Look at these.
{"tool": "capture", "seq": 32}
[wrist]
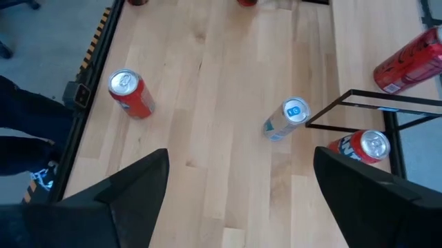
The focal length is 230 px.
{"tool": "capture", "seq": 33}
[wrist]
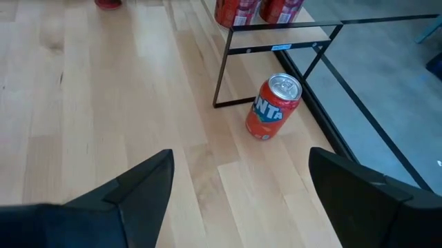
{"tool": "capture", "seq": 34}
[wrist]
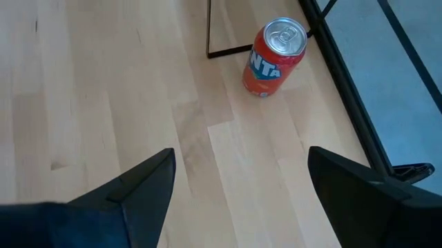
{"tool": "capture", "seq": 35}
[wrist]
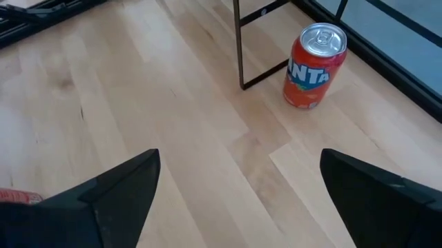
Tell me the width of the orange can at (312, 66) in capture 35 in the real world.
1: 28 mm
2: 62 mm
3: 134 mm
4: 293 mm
2
